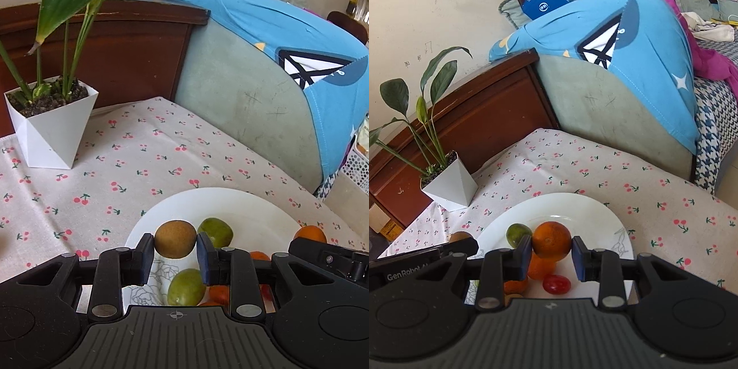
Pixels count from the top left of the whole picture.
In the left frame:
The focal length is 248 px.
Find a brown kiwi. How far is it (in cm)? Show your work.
Position in the image: (175, 238)
Edge pixels: (175, 220), (175, 259)
Apparent size = 259 - 220 = 39 px
True size ≈ 2.4 cm
Distance from the camera = focal length · true size / apparent size = 248 · 2.4 / 39 = 15.3 cm
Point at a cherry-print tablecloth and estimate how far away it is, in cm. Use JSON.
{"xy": [127, 156], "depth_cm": 30.6}
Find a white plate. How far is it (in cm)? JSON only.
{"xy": [243, 209], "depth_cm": 26.2}
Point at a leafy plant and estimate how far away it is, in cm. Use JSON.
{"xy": [53, 126], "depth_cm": 21.5}
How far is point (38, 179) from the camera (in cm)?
24.6
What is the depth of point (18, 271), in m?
0.168
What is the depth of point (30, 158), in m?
0.243
